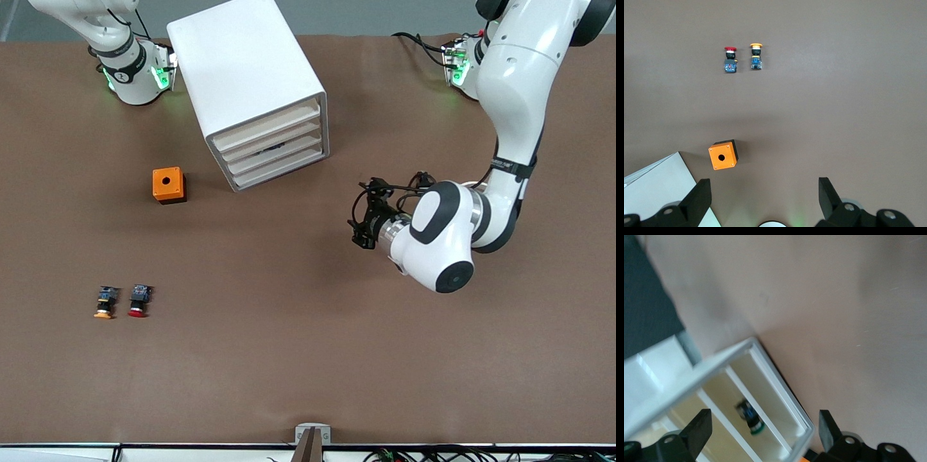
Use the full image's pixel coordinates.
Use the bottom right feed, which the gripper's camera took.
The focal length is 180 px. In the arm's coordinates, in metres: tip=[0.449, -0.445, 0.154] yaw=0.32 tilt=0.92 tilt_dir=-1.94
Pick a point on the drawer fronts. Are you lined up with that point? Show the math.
Drawer fronts: at (774, 431)
Spot straight below the gripper: (841, 333)
Offset right in the image ≈ -0.060 m
Offset up in the image ≈ -0.249 m
Image right, in the arm's axes = (cos(yaw), sin(yaw)) = (cos(0.32), sin(0.32)) = (0.949, 0.315)
Image up, in the arm's axes = (-sin(yaw), cos(yaw)) = (-0.315, 0.949)
Move = offset right × image right + offset up × image up = -0.060 × (0.949, 0.315) + (-0.249) × (-0.315, 0.949) = (0.021, -0.255) m
New position = tip + move = (0.449, -0.445) + (0.021, -0.255) = (0.470, -0.700) m
Distance to move = √(0.021² + (-0.255)²) = 0.256 m
Lined up (within 0.02 m)? 0.256 ≥ 0.02, so no
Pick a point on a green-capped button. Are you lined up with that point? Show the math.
Green-capped button: at (751, 417)
Spot straight below the gripper: (841, 333)
Offset right in the image ≈ -0.113 m
Offset up in the image ≈ -0.224 m
Image right, in the arm's axes = (cos(yaw), sin(yaw)) = (cos(0.32), sin(0.32)) = (0.949, 0.315)
Image up, in the arm's axes = (-sin(yaw), cos(yaw)) = (-0.315, 0.949)
Move = offset right × image right + offset up × image up = -0.113 × (0.949, 0.315) + (-0.224) × (-0.315, 0.949) = (-0.037, -0.248) m
New position = tip + move = (0.449, -0.445) + (-0.037, -0.248) = (0.412, -0.693) m
Distance to move = √((-0.037)² + (-0.248)²) = 0.251 m
Lined up (within 0.02 m)? 0.251 ≥ 0.02, so no
